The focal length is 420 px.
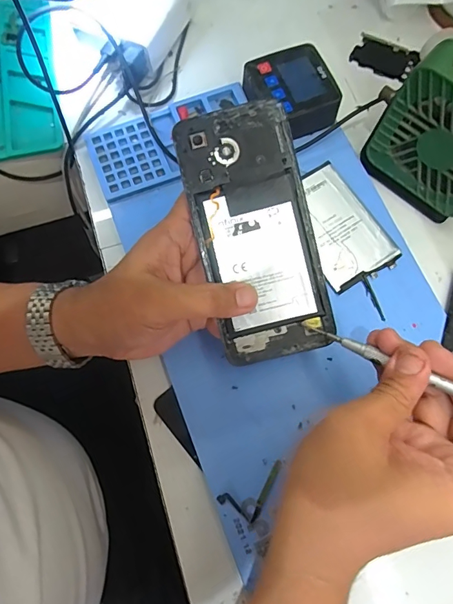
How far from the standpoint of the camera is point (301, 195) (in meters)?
0.287

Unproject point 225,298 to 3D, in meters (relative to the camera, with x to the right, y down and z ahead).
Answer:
(-0.001, -0.002, 0.268)

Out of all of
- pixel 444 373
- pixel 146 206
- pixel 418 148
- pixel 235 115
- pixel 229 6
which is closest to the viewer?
pixel 444 373

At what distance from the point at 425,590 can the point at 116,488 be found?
31.9 cm

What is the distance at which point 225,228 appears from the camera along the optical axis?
0.285 metres

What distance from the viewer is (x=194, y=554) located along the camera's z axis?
29.1cm

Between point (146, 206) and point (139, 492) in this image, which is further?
point (139, 492)

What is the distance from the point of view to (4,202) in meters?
0.436

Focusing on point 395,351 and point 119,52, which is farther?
point 119,52

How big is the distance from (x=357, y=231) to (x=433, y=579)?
0.261 metres

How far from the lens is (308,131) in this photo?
1.242 ft

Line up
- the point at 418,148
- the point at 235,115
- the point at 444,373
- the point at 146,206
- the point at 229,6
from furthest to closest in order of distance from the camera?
the point at 229,6
the point at 146,206
the point at 418,148
the point at 235,115
the point at 444,373

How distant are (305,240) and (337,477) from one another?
5.88 inches

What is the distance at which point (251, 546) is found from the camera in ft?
0.944

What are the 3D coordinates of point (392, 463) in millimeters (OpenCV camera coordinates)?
(81, 78, 206)

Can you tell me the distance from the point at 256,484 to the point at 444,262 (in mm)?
238

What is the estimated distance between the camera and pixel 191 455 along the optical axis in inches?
12.29

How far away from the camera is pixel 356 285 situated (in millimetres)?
342

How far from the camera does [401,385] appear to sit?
0.232 metres

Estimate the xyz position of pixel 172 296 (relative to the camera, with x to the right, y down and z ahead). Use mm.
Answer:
(-33, -3, 259)

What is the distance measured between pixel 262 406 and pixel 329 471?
108 millimetres

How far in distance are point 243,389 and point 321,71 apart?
280mm

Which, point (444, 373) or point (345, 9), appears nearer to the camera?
point (444, 373)
